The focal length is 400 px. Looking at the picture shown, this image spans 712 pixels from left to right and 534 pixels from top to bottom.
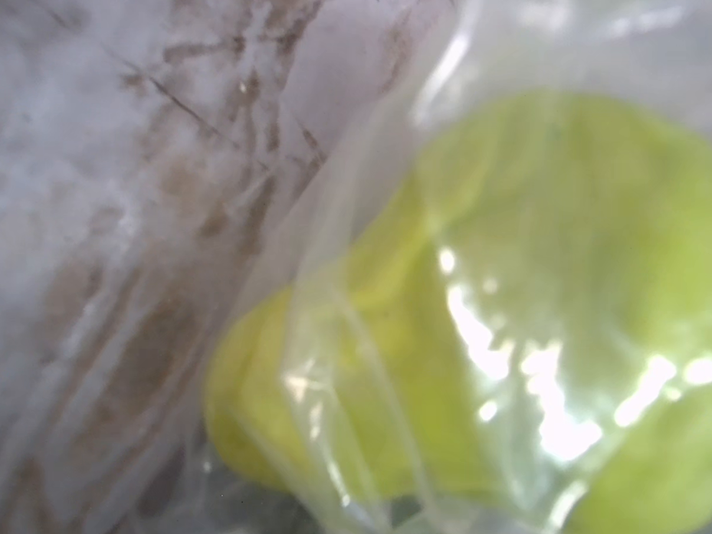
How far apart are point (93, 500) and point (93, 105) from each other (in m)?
0.063

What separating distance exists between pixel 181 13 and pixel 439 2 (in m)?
0.094

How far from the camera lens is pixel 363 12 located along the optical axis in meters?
0.114

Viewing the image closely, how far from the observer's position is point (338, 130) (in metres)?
0.106

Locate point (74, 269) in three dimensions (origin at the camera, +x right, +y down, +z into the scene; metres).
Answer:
(-0.047, 0.000, 0.067)

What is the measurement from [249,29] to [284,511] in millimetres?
98

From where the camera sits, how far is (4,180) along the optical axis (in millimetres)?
62

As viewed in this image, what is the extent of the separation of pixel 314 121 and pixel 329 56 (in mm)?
18

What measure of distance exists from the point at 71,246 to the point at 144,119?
25 mm

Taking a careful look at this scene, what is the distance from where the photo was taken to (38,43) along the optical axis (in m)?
0.065

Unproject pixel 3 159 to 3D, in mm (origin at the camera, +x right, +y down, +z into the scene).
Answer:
(-54, -15, 62)

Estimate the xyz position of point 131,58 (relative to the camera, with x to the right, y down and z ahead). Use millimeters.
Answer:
(-41, -36, 74)

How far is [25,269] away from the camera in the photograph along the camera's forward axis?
0.063m

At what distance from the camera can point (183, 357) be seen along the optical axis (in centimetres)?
7.7

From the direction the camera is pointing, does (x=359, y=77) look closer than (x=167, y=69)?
No

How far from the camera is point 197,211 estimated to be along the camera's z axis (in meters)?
0.081

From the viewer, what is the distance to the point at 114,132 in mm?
72

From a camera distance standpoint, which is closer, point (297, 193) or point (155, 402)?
point (155, 402)

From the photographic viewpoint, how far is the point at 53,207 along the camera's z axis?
0.065 m

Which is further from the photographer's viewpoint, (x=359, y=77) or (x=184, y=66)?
(x=359, y=77)

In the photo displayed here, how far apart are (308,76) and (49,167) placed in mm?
59
